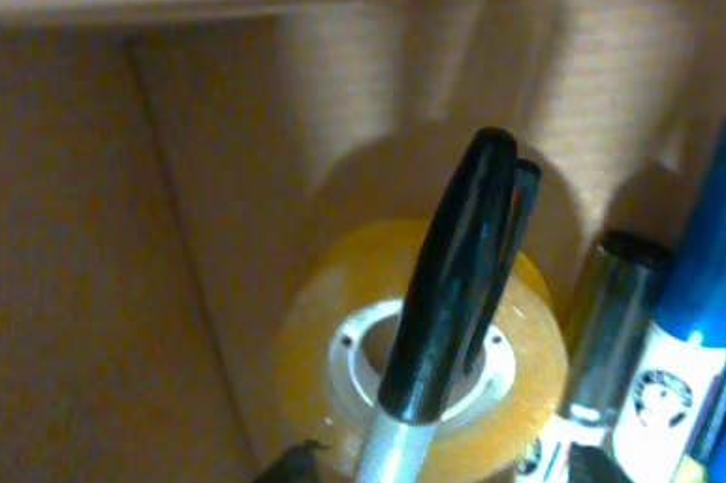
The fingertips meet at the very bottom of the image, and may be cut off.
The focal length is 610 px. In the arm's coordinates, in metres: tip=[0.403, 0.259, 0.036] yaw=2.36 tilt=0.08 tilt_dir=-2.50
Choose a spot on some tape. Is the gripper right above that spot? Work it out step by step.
Tape: pixel (347, 303)
Going straight down, the gripper lands at: (446, 346)
Error right in the picture: about -0.019 m
Error up in the picture: about 0.016 m
Picture right, in the arm's axes = (cos(yaw), sin(yaw)) = (cos(2.36), sin(2.36)) = (-0.710, 0.704)
Picture up, in the arm's axes = (-sin(yaw), cos(yaw)) = (-0.704, -0.710)
Move = error right * picture right + error up * picture up = -0.019 * (-0.710, 0.704) + 0.016 * (-0.704, -0.710) = (0.002, -0.025) m
Goal = tip + move = (0.403, 0.259) + (0.002, -0.025) = (0.405, 0.234) m
Length of the move = sqrt(0.002^2 + (-0.025)^2) = 0.025 m
Lined up (within 0.02 m)? 0.025 >= 0.02, so no
